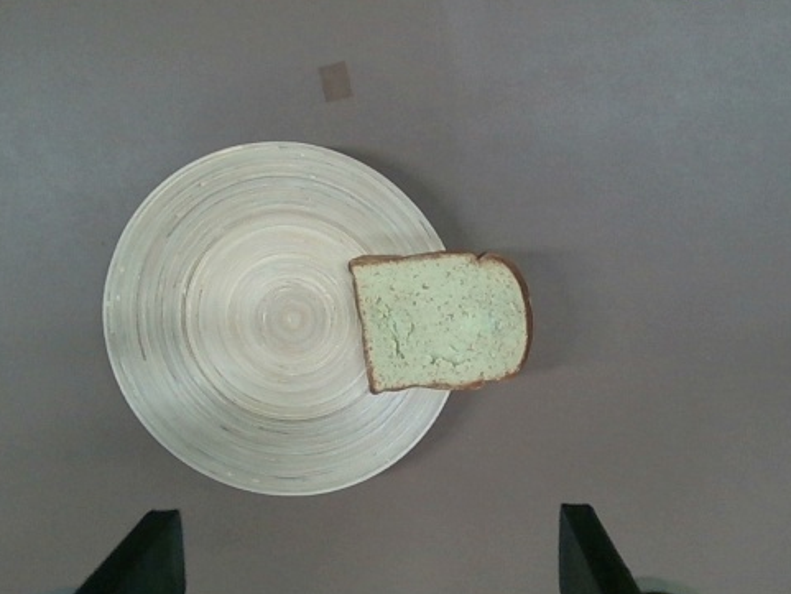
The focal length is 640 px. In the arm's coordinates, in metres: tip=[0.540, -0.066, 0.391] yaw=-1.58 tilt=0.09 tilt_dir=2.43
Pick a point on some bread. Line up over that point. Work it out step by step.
Bread: pixel (443, 321)
Spot straight below the gripper: (427, 288)
Offset right in the picture ≈ 0.011 m
Offset up in the picture ≈ -0.026 m
Picture right, in the arm's axes = (cos(yaw), sin(yaw)) = (cos(-1.58), sin(-1.58)) = (-0.009, -1.000)
Picture up, in the arm's axes = (-sin(yaw), cos(yaw)) = (1.000, -0.009)
Move = offset right * picture right + offset up * picture up = 0.011 * (-0.009, -1.000) + (-0.026) * (1.000, -0.009) = (-0.026, -0.011) m
New position = tip + move = (0.540, -0.066) + (-0.026, -0.011) = (0.514, -0.077) m
Distance to move = sqrt((-0.026)^2 + (-0.011)^2) = 0.028 m
Lined up to begin with (within 0.02 m)? 0.028 >= 0.02, so no
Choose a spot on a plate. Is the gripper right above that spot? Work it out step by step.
Plate: pixel (237, 321)
Spot straight below the gripper: (427, 288)
Offset right in the picture ≈ -0.170 m
Offset up in the picture ≈ -0.035 m
Picture right, in the arm's axes = (cos(yaw), sin(yaw)) = (cos(-1.58), sin(-1.58)) = (-0.009, -1.000)
Picture up, in the arm's axes = (-sin(yaw), cos(yaw)) = (1.000, -0.009)
Move = offset right * picture right + offset up * picture up = -0.170 * (-0.009, -1.000) + (-0.035) * (1.000, -0.009) = (-0.033, 0.170) m
New position = tip + move = (0.540, -0.066) + (-0.033, 0.170) = (0.507, 0.104) m
Distance to move = sqrt((-0.033)^2 + 0.170^2) = 0.173 m
Lined up (within 0.02 m)? 0.173 >= 0.02, so no
